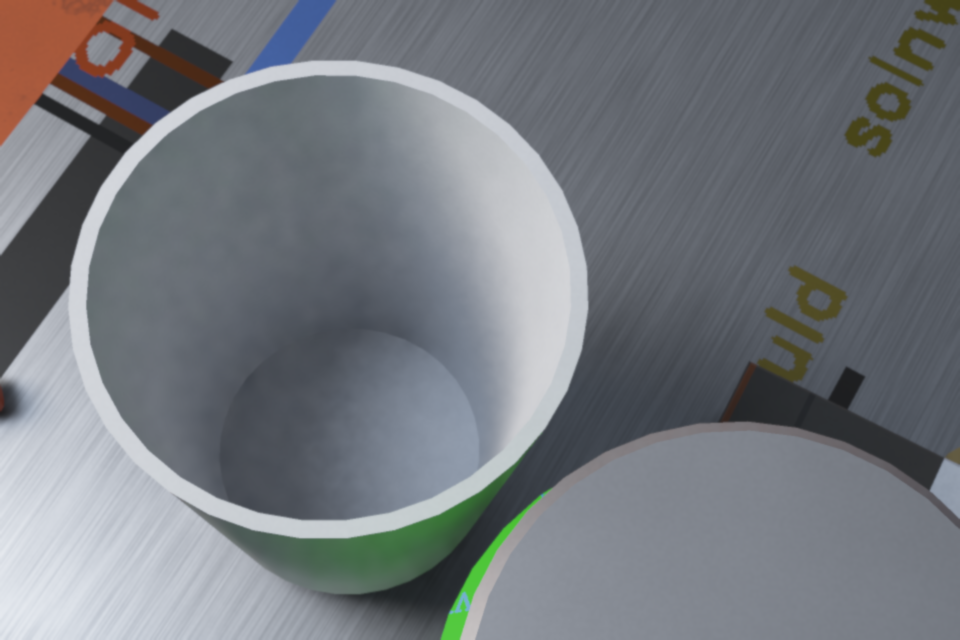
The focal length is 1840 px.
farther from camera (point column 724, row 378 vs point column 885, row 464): point column 724, row 378
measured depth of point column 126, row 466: 408mm
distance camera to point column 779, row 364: 421mm
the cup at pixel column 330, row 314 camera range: 411mm
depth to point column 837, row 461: 259mm
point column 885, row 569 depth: 253mm
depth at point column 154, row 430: 345mm
